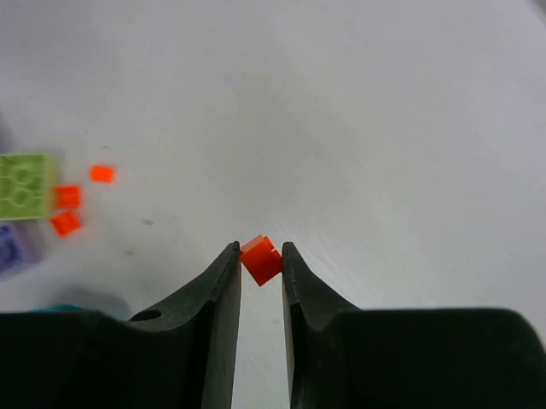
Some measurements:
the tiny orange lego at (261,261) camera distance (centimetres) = 14
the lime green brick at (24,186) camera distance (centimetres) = 23
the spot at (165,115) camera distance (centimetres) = 28
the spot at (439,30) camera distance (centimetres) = 36
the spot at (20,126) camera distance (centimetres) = 26
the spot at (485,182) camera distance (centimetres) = 33
